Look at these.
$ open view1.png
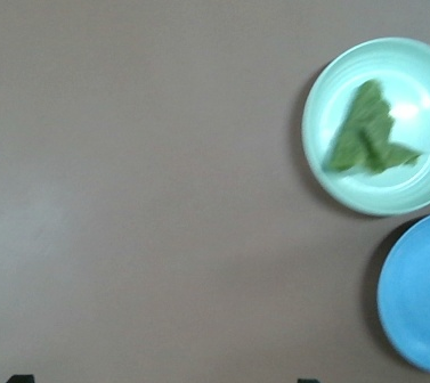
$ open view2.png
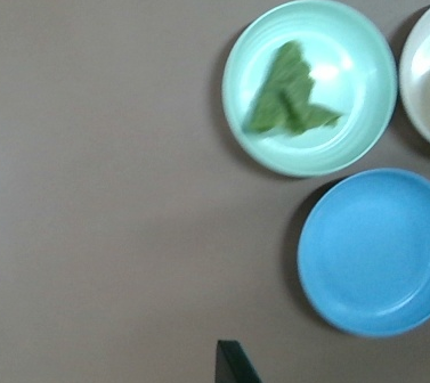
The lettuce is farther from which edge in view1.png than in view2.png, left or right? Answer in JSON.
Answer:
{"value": "left"}
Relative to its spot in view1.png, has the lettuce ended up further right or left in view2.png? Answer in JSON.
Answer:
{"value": "left"}
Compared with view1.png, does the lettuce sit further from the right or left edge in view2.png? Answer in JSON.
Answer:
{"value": "right"}
